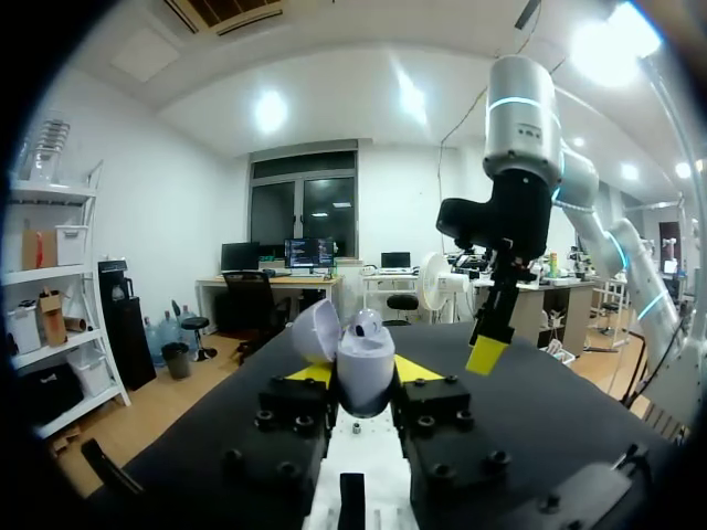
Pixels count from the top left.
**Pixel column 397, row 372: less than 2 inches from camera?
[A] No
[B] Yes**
[A]

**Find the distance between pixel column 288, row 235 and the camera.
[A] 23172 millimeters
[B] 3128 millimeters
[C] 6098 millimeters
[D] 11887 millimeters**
[B]

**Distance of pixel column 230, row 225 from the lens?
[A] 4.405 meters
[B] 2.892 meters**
[B]

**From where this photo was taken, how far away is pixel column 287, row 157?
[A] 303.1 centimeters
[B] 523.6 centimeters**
[A]

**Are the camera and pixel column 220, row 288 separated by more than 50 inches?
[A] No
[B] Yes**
[B]

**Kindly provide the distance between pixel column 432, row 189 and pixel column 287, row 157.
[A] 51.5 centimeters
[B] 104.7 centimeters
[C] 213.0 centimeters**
[C]

